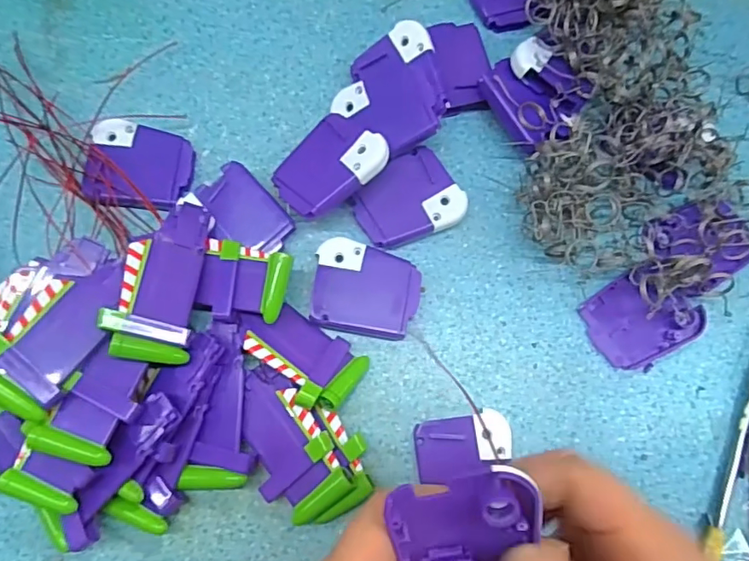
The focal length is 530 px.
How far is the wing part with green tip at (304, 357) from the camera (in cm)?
29.0
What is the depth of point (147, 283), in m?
0.275
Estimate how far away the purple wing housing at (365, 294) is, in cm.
30.6
